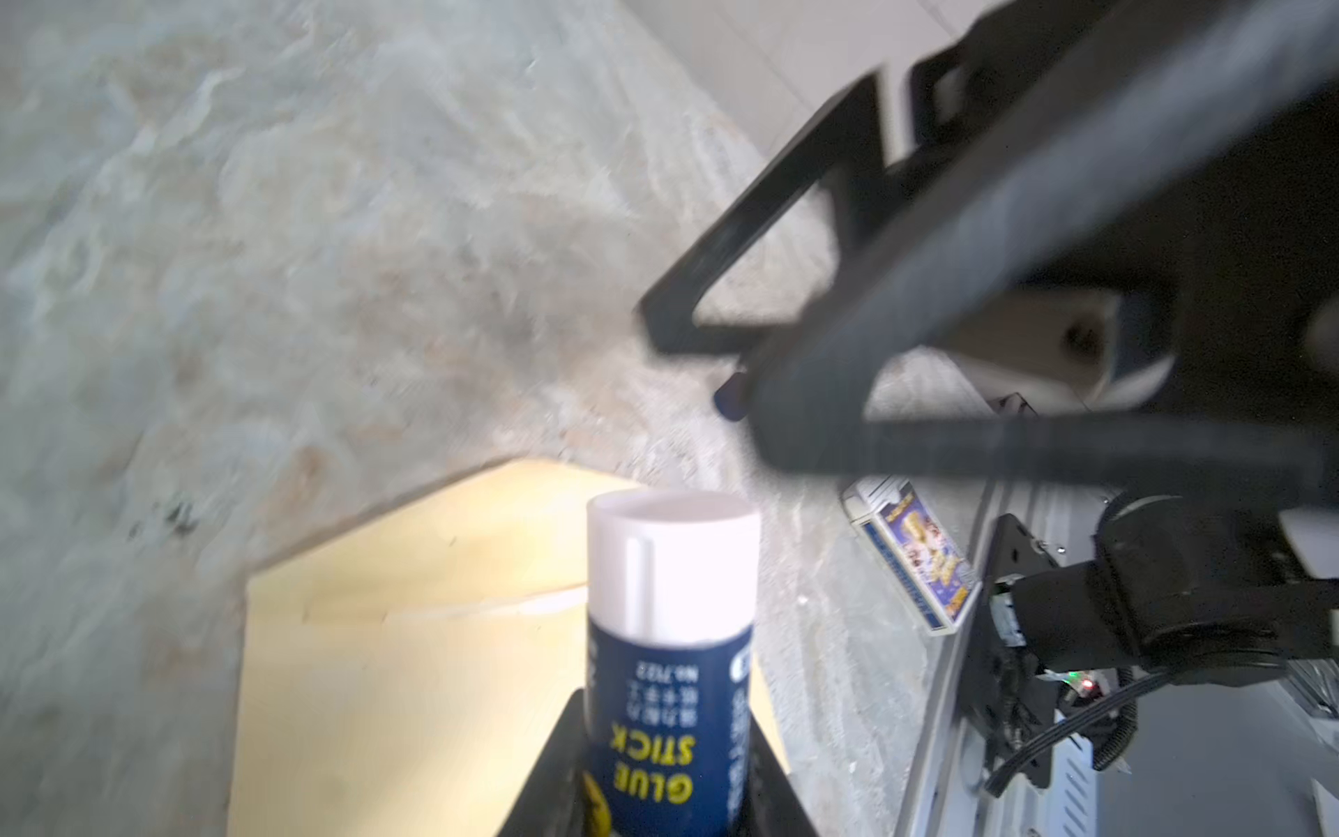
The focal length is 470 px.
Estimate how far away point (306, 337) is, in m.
0.228
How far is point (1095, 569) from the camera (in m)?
0.300
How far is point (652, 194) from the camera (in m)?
0.413
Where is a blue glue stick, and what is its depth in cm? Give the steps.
Location: (670, 653)
Opposite edges: (587, 662), (751, 665)
Size in pixels = √((751 − 587)² + (665 − 662)²) = 164 px
Actual size ≈ 2.2 cm
Distance = focal length × actual size / size in pixels = 470 × 2.2 / 164 = 6.3 cm
